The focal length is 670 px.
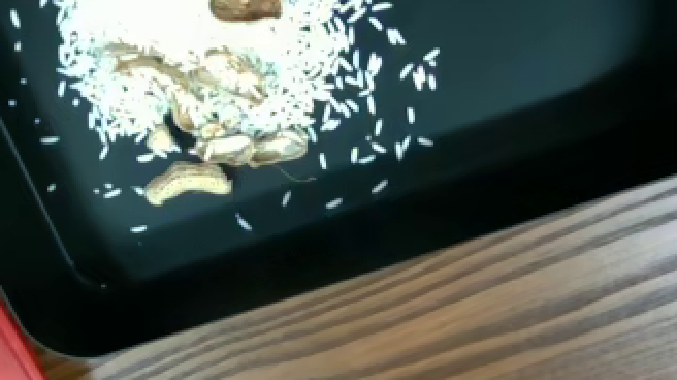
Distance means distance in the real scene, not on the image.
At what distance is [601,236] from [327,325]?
114mm

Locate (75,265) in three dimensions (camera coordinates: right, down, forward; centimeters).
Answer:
(-10.7, 3.1, 26.1)

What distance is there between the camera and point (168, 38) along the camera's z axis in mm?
233

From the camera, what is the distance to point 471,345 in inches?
11.41

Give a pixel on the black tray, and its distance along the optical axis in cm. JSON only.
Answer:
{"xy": [576, 62], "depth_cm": 25.5}

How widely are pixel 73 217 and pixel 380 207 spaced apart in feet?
0.40

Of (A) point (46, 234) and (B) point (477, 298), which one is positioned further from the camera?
(B) point (477, 298)

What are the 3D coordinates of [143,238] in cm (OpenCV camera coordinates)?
(-7.8, 1.9, 26.0)

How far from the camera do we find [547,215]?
0.24 meters

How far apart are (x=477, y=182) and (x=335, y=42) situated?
0.07 meters

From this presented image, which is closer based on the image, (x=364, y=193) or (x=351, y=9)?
(x=351, y=9)

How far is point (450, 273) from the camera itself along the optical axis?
279mm

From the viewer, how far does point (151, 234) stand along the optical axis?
0.26 meters

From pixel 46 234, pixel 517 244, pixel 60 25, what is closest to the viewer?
pixel 60 25

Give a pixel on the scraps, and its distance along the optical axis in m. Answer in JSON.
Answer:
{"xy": [246, 5], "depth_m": 0.231}

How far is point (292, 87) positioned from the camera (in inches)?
9.70

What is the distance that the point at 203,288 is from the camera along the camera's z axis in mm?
256

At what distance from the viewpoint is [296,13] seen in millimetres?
239

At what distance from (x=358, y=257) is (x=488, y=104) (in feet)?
0.24
